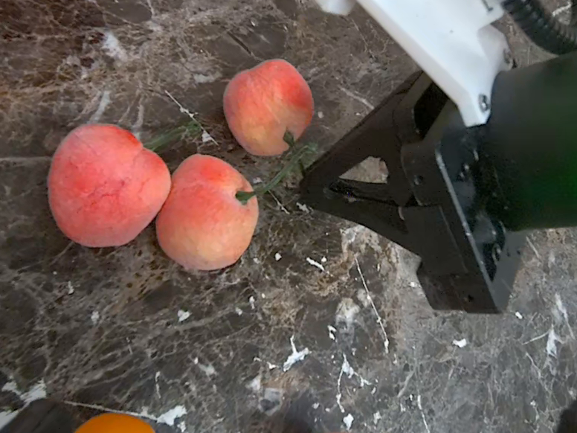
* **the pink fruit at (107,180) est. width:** 3.9 cm
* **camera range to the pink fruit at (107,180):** 17.3 cm
